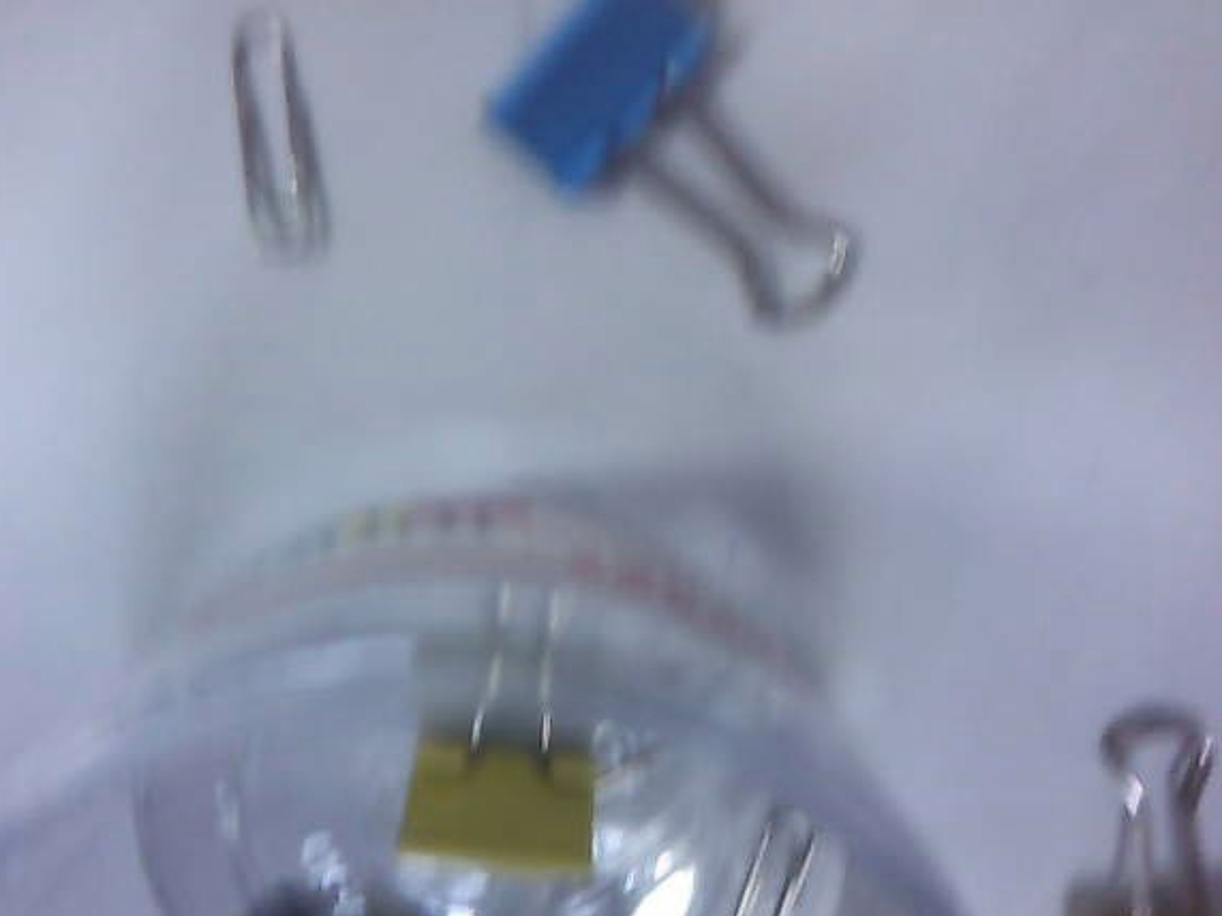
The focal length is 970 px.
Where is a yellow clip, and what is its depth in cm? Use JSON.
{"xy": [501, 807], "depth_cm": 12.9}
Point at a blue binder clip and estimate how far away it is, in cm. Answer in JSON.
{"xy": [625, 63], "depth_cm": 11.5}
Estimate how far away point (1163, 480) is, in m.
0.134
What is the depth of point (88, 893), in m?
0.143
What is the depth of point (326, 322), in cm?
12.7
